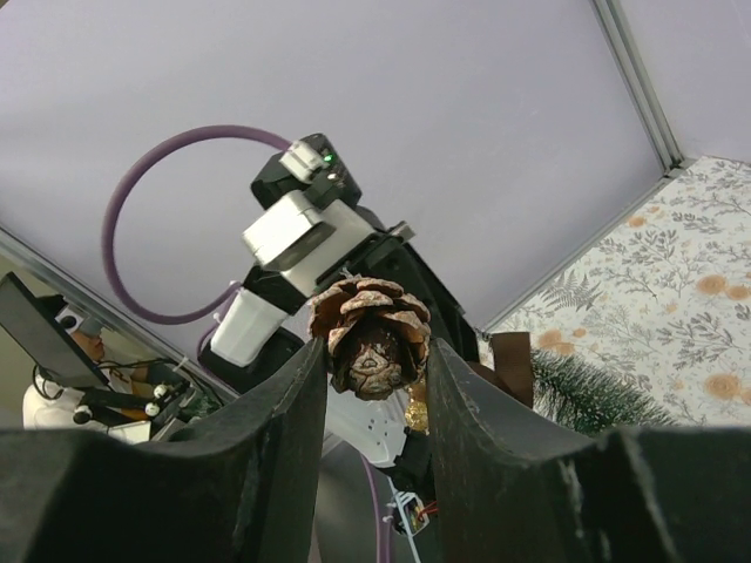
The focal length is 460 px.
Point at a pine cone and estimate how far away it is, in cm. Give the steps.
Pixel: (373, 327)
Endpoints: (350, 278), (397, 388)
Size in the image = sqrt((397 - 350)^2 + (388 - 278)^2) = 120 px
Real size: about 3.7 cm
Depth = focal length * real size / size in the image = 460 * 3.7 / 120 = 14.2 cm
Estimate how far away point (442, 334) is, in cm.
27.2
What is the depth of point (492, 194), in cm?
91.9
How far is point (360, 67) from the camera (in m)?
0.77
